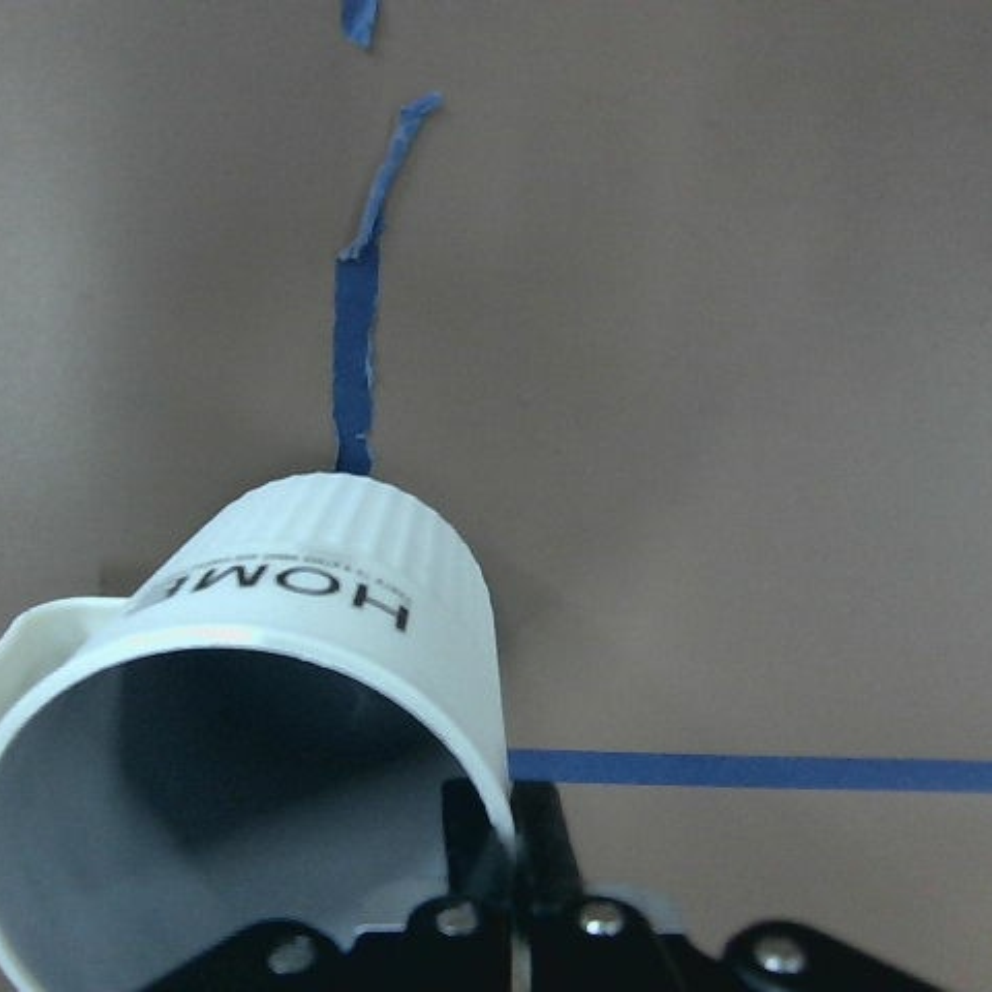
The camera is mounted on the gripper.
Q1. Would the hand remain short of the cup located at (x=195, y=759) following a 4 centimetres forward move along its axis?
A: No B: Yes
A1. B

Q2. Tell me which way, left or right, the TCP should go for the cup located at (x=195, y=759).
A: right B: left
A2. B

